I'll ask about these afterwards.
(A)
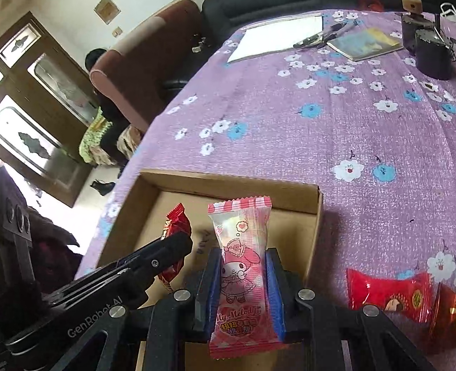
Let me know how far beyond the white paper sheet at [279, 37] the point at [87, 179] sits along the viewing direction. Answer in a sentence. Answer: Depth-wise, the point at [87, 179] exceeds the white paper sheet at [279, 37] by 218.0 centimetres.
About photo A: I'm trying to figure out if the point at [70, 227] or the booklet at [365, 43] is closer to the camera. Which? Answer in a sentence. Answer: Of the point at [70, 227] and the booklet at [365, 43], nearest the camera position is the booklet at [365, 43].
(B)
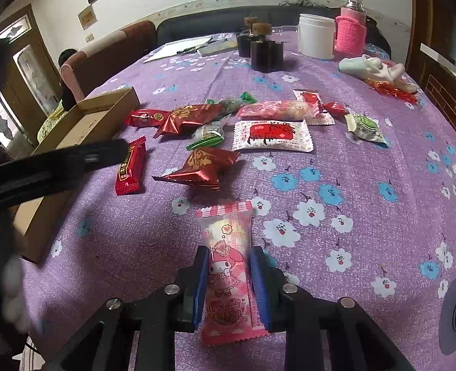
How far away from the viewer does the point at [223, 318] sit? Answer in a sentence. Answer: Seen from the camera, the point at [223, 318] lies at a depth of 9.6 centimetres.
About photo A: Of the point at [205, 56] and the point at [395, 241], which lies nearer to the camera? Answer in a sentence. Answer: In the comparison between the point at [205, 56] and the point at [395, 241], the closer to the camera is the point at [395, 241].
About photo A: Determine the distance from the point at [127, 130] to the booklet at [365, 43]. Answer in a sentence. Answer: The 3D distance between the point at [127, 130] and the booklet at [365, 43] comes to 153.0 centimetres.
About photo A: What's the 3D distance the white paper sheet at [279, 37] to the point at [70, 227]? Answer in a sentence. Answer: The white paper sheet at [279, 37] and the point at [70, 227] are 286.2 centimetres apart.
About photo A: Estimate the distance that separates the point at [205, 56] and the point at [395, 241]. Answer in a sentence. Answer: The direct distance between the point at [205, 56] and the point at [395, 241] works out to 135.7 centimetres.
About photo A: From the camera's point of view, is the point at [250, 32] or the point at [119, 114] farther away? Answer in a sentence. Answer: Between the point at [119, 114] and the point at [250, 32], the greater distance from the camera belongs to the point at [119, 114].
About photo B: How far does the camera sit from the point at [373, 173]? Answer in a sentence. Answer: From the lens, the point at [373, 173] is about 15.3 centimetres away.
